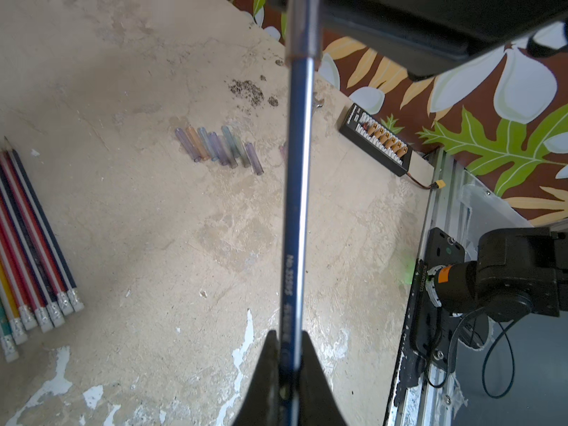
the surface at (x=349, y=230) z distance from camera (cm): 36.0
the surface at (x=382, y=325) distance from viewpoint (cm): 32.3
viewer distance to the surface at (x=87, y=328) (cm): 21.9
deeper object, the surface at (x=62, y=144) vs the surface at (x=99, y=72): surface at (x=99, y=72)
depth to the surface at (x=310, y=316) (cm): 29.3
